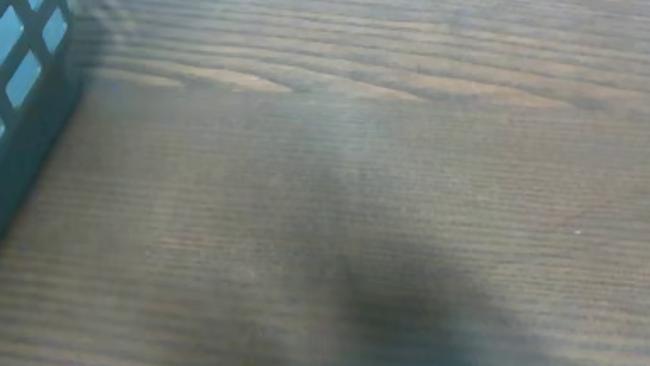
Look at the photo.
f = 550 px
In this picture, how far from the camera is the point at x=252, y=353? A rough figure will do. Tell me briefly.
Answer: About 22 centimeters.
Given the point at x=112, y=275 and the point at x=99, y=29, return the one closer to the camera. Tell me briefly.
Answer: Should be the point at x=112, y=275.
How far is the point at x=128, y=178 from the point at x=112, y=275? A rough figure will do. Tell me briefly.
Answer: Around 5 centimeters, point to point.
please estimate depth for the point at x=330, y=200
A rough figure will do. Tell me briefly.
Answer: I'd say 26 centimeters.
I'd like the distance from the camera to the point at x=255, y=77. A rough figure will do. Tell me briefly.
Answer: The camera is 32 centimeters from the point at x=255, y=77.
Find the depth of the point at x=128, y=178. A rough figure will do. Tell me briefly.
Answer: 27 centimeters from the camera.
